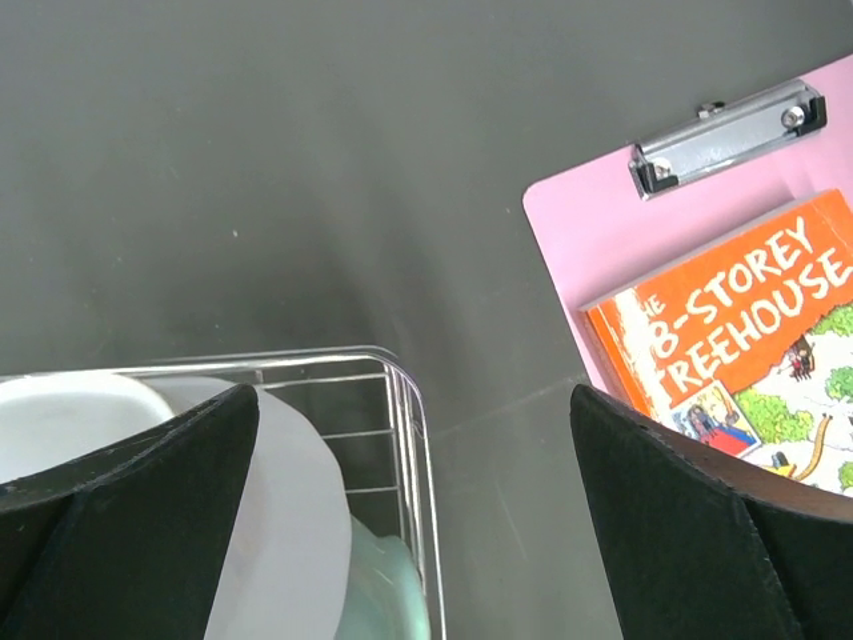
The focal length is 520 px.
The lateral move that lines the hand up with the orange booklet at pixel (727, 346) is 5.9 inches to the right.
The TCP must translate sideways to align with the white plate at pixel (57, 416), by 5.0 inches to the left.
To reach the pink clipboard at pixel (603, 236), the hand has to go right.
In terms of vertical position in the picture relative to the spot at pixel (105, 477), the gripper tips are further up.
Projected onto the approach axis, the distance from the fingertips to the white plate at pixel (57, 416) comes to 0.5 inches.
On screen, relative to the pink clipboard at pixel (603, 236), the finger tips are lower.
